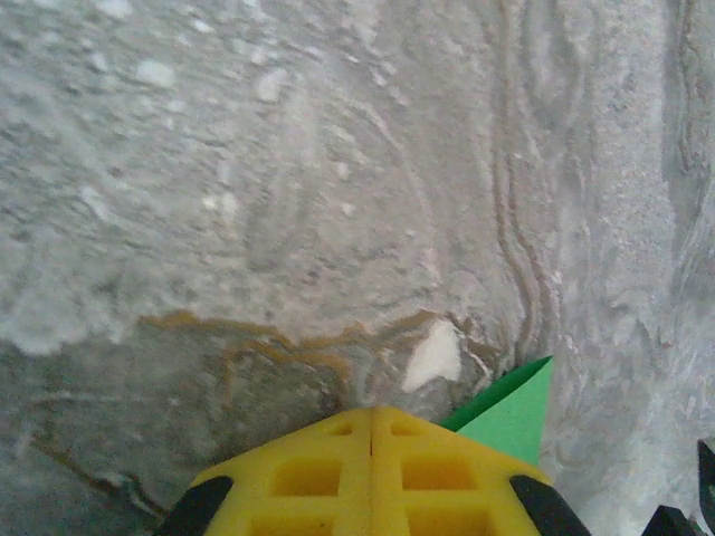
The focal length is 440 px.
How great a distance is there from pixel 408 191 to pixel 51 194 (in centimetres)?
5.8

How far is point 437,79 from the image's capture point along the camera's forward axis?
0.084 meters

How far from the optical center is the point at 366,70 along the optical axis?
0.074m

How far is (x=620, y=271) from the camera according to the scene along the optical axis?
0.572ft

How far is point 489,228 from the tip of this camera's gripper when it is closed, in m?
0.056

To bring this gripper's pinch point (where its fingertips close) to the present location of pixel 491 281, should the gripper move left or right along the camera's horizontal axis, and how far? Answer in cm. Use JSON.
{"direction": "right", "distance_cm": 3.2}

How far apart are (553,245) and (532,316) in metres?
0.023

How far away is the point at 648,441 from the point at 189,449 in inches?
12.51

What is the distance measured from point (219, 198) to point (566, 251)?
0.114 m

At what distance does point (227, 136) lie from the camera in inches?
2.42

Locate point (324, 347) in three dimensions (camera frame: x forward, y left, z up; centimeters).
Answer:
(8.3, 0.7, -1.5)

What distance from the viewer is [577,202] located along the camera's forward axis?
0.135 m

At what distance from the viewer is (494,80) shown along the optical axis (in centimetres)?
9.5

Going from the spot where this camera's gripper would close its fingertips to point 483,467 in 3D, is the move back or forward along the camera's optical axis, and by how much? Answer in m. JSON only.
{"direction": "back", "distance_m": 0.027}

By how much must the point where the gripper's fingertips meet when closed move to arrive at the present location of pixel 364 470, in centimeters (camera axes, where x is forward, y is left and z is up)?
(-2.7, 0.1, 0.5)

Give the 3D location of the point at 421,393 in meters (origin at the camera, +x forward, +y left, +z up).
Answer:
(0.107, -0.014, -0.031)

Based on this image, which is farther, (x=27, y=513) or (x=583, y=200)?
(x=583, y=200)

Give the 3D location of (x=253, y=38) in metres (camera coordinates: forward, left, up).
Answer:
(0.060, 0.015, 0.032)

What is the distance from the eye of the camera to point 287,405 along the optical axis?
8.1cm

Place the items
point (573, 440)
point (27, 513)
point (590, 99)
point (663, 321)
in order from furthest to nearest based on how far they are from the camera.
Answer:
point (663, 321)
point (573, 440)
point (590, 99)
point (27, 513)

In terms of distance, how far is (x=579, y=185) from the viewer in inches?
5.24

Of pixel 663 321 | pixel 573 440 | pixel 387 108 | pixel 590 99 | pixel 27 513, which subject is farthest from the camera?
pixel 663 321

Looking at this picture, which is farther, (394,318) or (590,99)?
(590,99)

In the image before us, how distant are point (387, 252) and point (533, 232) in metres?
0.056

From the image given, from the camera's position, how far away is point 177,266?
0.061 m

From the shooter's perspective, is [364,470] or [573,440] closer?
[364,470]

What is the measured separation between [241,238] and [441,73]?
0.167 feet
